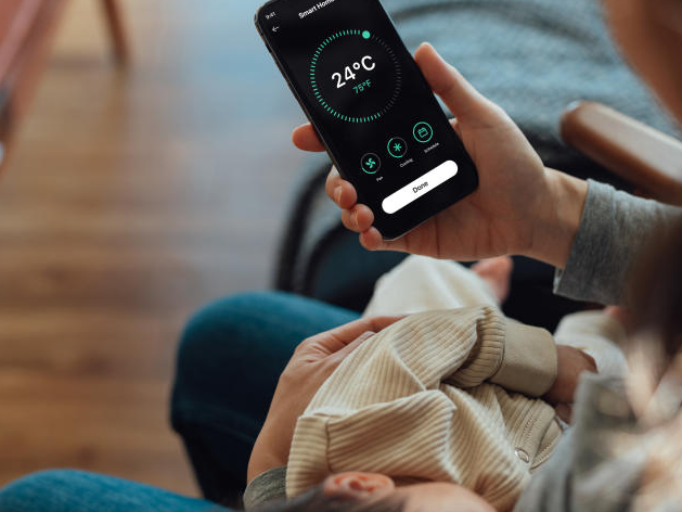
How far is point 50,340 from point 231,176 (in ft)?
1.50

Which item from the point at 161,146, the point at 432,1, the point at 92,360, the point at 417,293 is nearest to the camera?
the point at 417,293

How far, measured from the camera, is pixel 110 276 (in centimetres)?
157

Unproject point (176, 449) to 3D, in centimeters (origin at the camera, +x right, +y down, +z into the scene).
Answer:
(-25, 29, 136)

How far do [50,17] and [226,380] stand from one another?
2.92 ft

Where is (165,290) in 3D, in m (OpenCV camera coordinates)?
(-0.30, 0.06, 1.55)

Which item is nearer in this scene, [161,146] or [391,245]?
[391,245]

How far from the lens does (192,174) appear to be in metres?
1.71

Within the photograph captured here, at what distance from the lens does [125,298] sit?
1536mm

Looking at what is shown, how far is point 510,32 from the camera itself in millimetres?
1117

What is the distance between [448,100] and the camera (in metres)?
0.74

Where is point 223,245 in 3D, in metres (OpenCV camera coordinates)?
(-0.21, -0.02, 1.61)

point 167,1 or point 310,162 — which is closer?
point 310,162

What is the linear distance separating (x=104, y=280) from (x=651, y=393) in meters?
1.24

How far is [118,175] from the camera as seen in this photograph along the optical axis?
172 centimetres

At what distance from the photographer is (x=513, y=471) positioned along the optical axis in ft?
1.99

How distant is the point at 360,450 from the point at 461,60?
0.59m

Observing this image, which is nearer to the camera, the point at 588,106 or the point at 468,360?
the point at 468,360

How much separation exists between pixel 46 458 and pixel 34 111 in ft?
2.57

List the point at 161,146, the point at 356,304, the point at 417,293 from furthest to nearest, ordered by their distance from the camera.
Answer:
the point at 161,146, the point at 356,304, the point at 417,293

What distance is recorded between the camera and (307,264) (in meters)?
1.05

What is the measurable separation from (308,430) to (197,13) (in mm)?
1578

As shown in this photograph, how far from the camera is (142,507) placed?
2.51 feet
